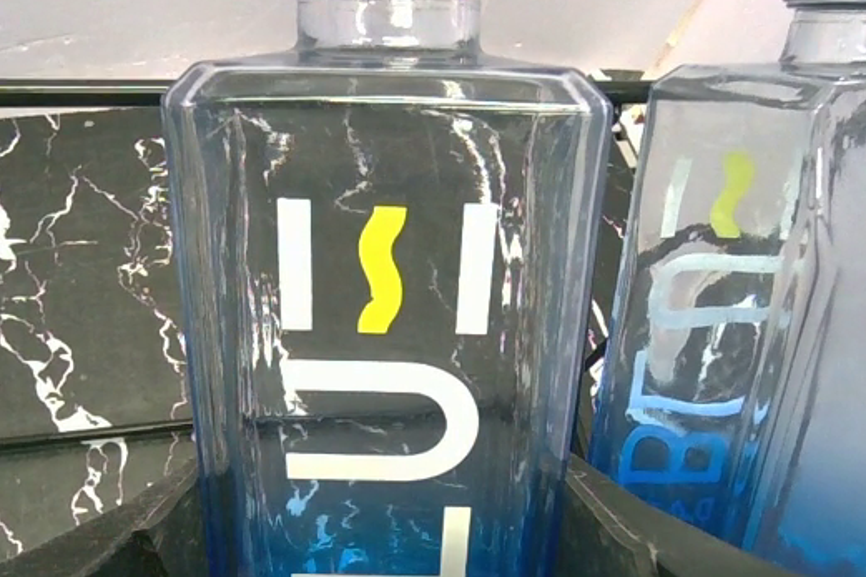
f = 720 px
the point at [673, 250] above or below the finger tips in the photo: above
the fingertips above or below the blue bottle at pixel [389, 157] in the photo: below
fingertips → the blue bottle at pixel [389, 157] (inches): 2.9
